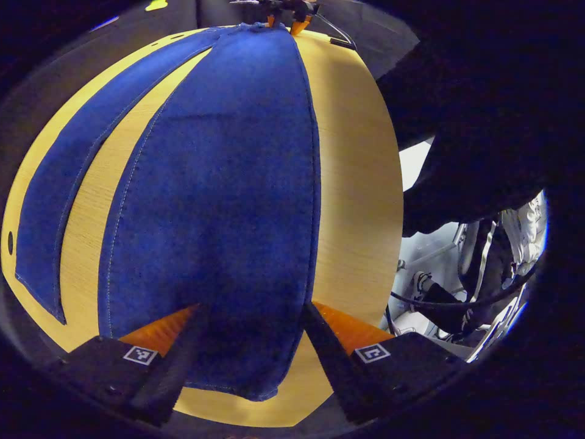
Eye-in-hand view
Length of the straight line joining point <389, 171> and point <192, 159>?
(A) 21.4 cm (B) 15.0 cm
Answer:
A
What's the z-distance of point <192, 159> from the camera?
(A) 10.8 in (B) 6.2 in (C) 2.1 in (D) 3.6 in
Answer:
B
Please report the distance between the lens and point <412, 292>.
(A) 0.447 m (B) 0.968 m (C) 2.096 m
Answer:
B
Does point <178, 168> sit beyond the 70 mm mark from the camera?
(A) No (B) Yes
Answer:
B
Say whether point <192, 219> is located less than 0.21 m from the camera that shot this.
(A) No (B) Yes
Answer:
B
